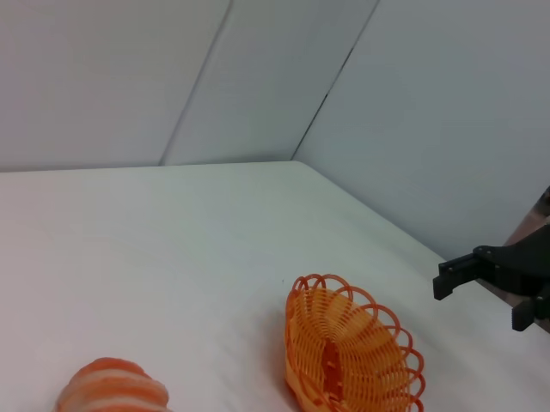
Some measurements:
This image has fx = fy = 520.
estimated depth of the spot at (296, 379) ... 0.39m.
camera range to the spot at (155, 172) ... 0.65m.
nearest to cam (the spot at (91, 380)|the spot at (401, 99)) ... The spot at (91, 380).
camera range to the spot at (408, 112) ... 0.89m.
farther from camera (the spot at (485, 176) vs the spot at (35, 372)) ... The spot at (485, 176).
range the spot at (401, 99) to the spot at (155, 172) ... 0.46m.
